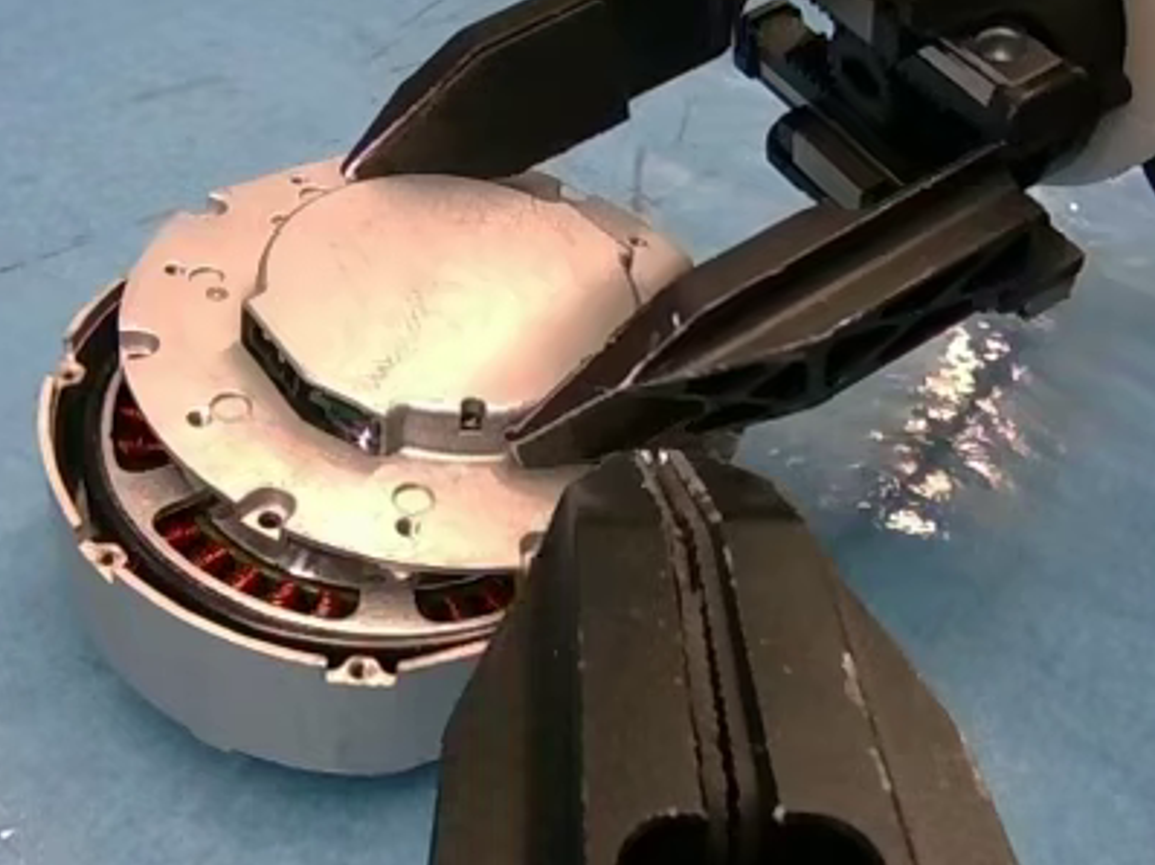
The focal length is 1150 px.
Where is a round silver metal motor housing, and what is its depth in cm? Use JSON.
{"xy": [306, 518], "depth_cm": 13.8}
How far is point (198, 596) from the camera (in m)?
0.139
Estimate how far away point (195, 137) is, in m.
0.287
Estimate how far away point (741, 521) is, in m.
0.082
